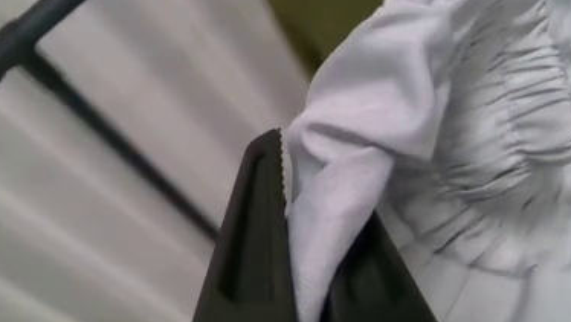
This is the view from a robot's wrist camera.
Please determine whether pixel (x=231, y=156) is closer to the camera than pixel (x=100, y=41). No
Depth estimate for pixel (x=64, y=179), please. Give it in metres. 1.135m
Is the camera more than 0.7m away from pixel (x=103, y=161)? Yes
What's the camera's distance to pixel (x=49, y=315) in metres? 1.291m
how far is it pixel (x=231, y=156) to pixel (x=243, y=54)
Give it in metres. 0.274m
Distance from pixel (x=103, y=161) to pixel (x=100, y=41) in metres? 0.279m
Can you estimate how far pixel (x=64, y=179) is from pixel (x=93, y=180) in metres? 0.067m
